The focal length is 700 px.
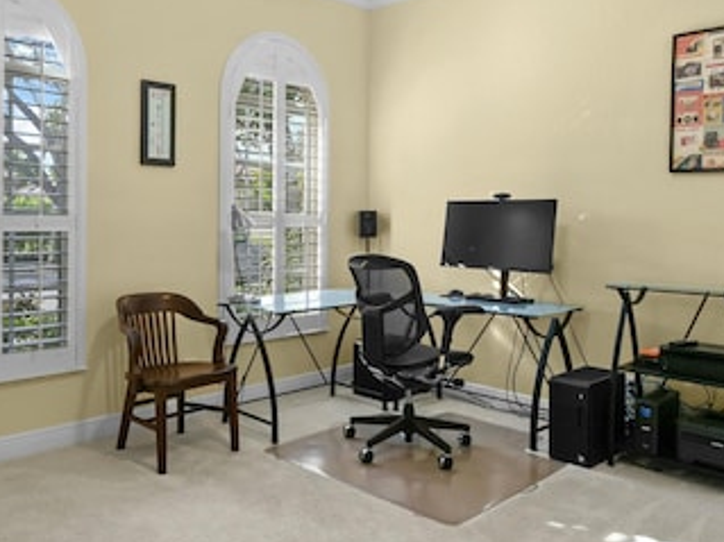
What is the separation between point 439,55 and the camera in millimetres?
5034

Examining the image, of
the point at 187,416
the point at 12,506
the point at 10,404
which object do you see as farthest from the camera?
the point at 187,416

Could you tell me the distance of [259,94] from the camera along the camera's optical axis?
4.62 metres

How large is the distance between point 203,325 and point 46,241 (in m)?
1.17

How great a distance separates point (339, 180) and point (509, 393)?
1.93 metres

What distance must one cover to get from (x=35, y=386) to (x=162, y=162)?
1454 millimetres

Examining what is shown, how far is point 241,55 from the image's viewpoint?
444cm

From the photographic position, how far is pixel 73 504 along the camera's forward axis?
2955 millimetres

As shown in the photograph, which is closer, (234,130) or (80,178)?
(80,178)

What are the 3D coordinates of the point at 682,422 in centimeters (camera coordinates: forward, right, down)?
(366, 150, 71)

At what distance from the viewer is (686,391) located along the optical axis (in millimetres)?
4116

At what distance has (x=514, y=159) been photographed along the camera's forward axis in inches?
185

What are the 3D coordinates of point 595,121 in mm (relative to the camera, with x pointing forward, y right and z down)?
(4349, 1368, -908)

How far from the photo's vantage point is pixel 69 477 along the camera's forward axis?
3240 mm

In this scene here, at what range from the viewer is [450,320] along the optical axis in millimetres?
4359

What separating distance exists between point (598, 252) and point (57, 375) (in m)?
3.19

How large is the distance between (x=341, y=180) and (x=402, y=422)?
6.93 ft

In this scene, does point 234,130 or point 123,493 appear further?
point 234,130

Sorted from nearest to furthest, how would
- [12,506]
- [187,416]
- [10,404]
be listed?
[12,506], [10,404], [187,416]

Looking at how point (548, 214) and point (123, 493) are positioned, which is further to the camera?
point (548, 214)

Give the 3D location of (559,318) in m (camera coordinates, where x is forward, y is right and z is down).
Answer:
(4.19, 1.09, 0.26)

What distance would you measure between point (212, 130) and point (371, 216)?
1508mm

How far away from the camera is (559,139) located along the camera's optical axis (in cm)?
450
